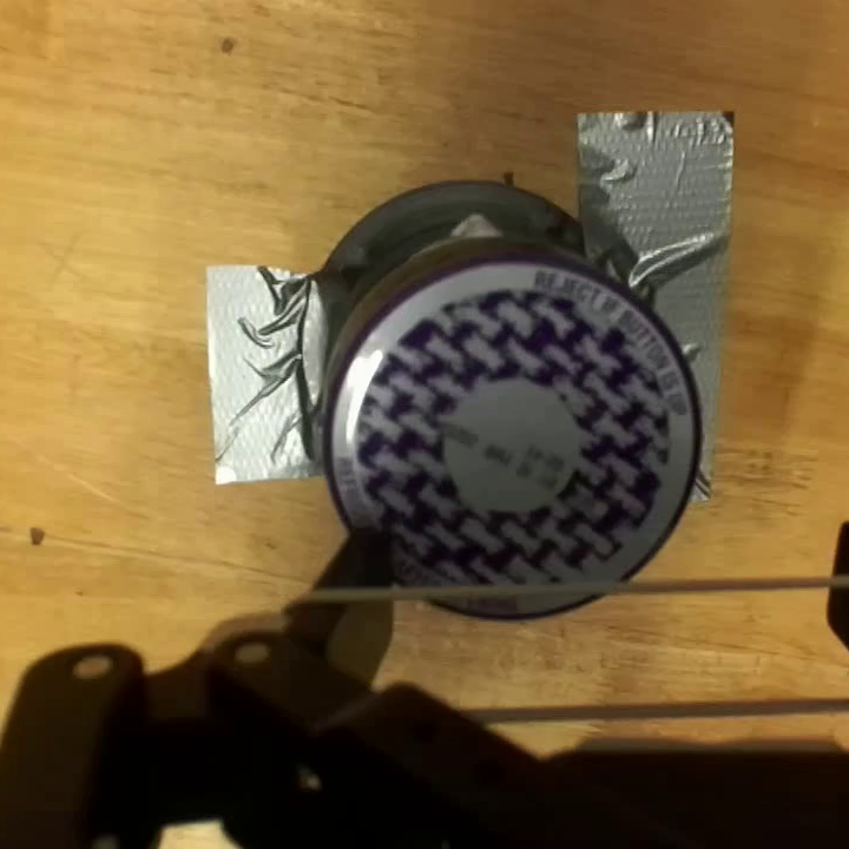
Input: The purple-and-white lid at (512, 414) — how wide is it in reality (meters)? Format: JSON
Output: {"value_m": 0.060}
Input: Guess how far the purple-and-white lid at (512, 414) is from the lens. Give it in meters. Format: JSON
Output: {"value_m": 0.138}
